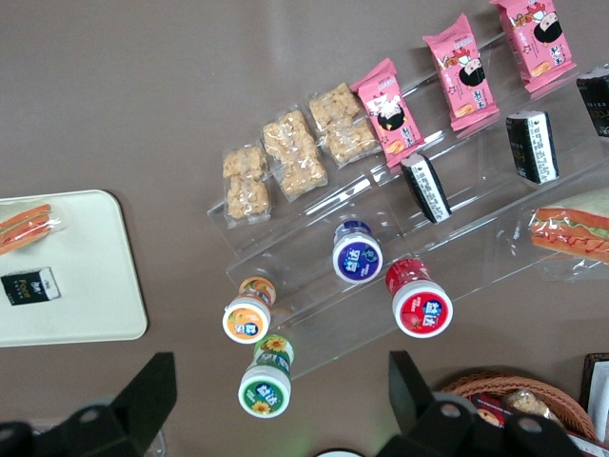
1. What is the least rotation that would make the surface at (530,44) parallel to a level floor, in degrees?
around 5 degrees
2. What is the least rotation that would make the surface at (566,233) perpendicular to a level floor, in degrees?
around 28 degrees
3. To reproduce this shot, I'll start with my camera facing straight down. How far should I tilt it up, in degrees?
around 16 degrees
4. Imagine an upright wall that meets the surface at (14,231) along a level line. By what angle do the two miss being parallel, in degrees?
around 23 degrees
